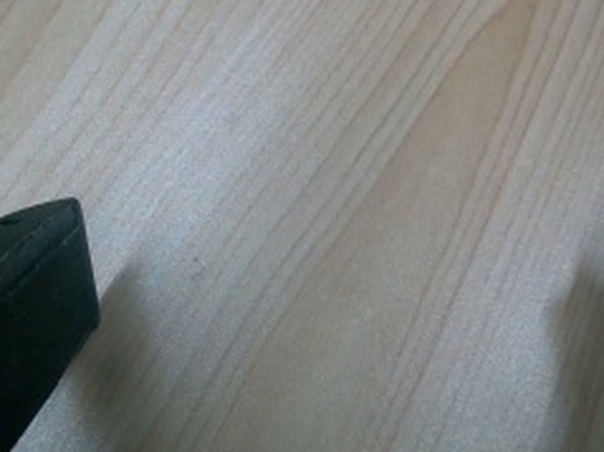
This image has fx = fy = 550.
the point at (385,344) camera depth (inches):
4
closest between the point at (491,205) and the point at (21,291):
point at (21,291)
the point at (529,405) distance from viewpoint (inches):
3
